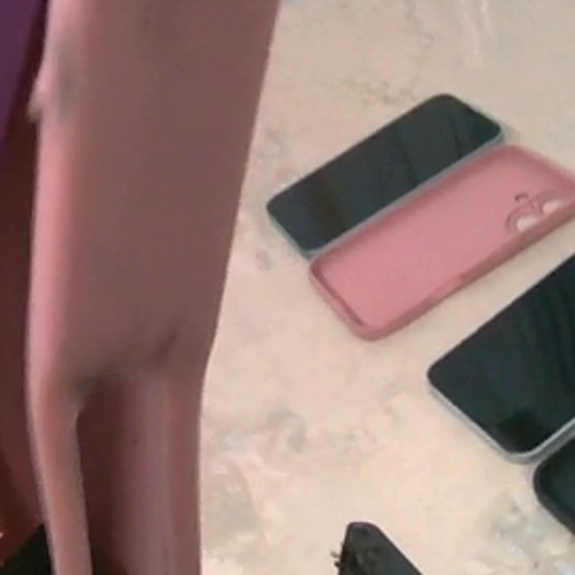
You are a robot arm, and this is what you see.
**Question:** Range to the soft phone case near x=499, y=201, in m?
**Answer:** 0.480

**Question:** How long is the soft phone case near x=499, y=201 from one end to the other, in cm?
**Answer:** 15.6

